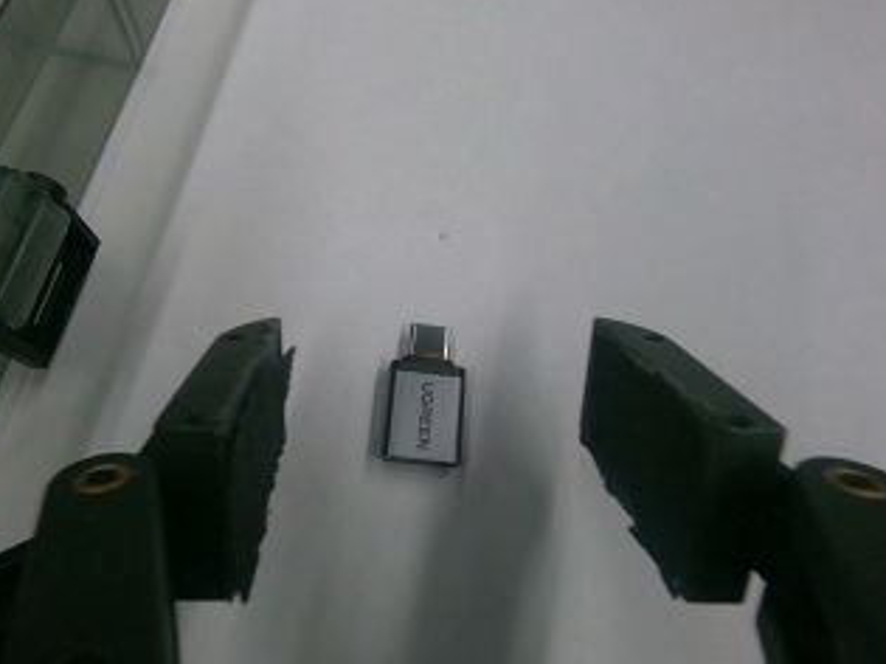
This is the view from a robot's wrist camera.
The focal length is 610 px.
Input: Could you tell me how long the small dark adapter is in the real world? Round it.
Output: 3 centimeters
Input: Need depth of the small dark adapter from the camera.
A. 4 centimeters B. 5 centimeters C. 8 centimeters D. 11 centimeters
Output: D.
